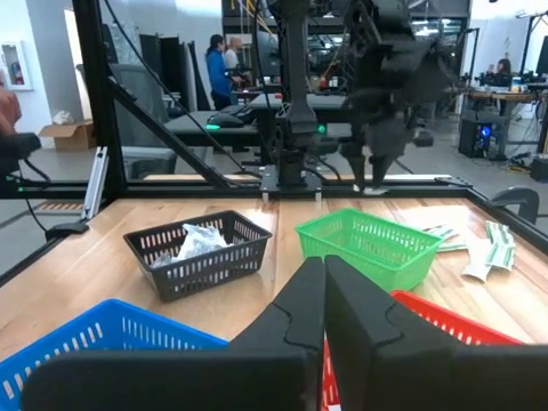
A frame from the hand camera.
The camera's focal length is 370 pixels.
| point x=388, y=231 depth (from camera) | 20 in |
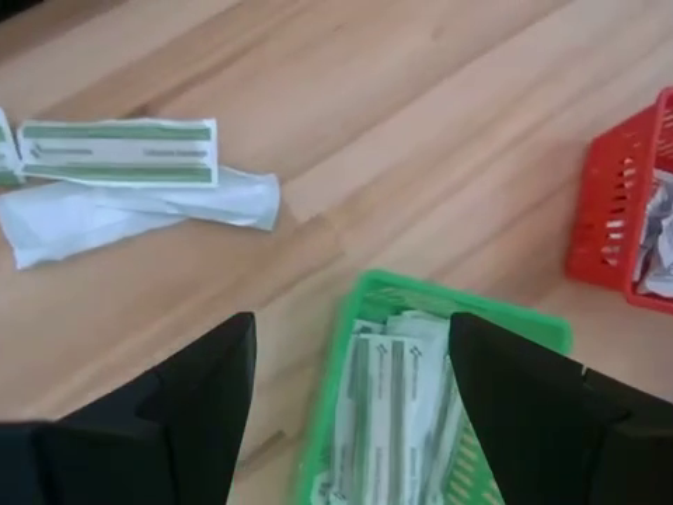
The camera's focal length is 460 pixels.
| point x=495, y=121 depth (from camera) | 11 in |
